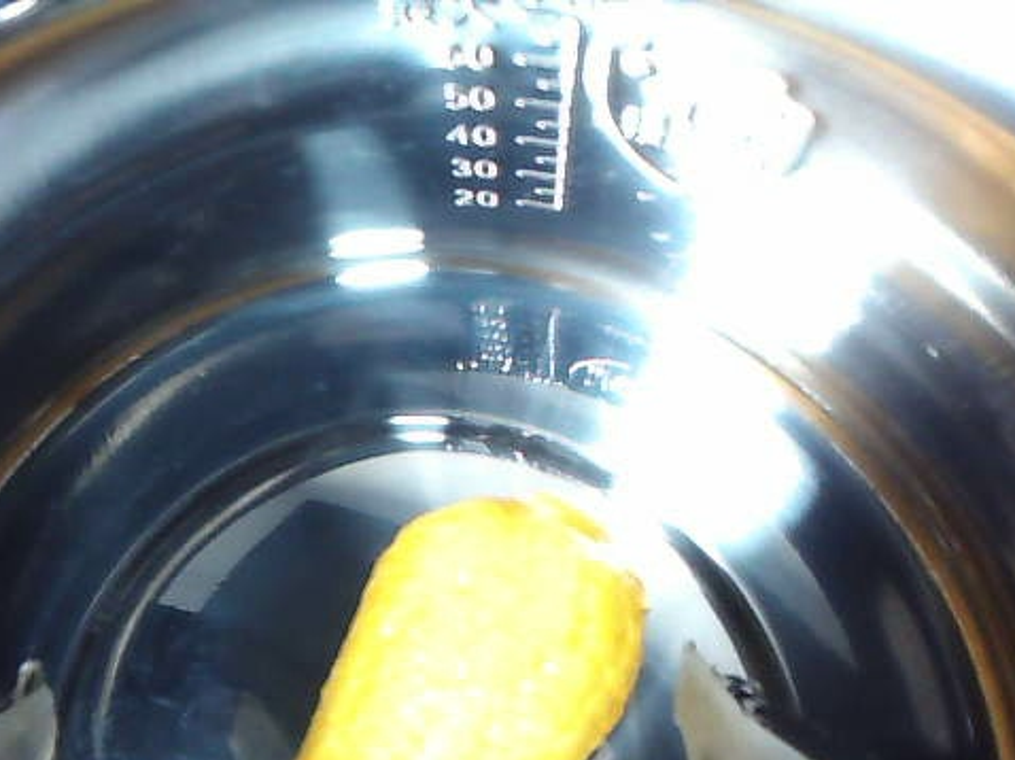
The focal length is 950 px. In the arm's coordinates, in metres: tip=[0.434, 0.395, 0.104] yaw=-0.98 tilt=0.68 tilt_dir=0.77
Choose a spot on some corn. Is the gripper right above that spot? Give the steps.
Corn: at (480, 678)
Spot straight below the gripper: (372, 691)
Error right in the image: about 0.015 m
Error up in the image: about -0.001 m
Image right, in the arm's axes = (cos(yaw), sin(yaw)) = (cos(-0.98), sin(-0.98)) = (0.557, -0.830)
Image up, in the arm's axes = (-sin(yaw), cos(yaw)) = (0.830, 0.557)
Move = error right * image right + error up * image up = 0.015 * (0.557, -0.830) + (-0.001) * (0.830, 0.557) = (0.008, -0.013) m
New position = tip + move = (0.434, 0.395) + (0.008, -0.013) = (0.442, 0.382) m
Distance to move = sqrt(0.008^2 + (-0.013)^2) = 0.015 m
Lined up (within 0.02 m)? 0.015 < 0.02, so yes
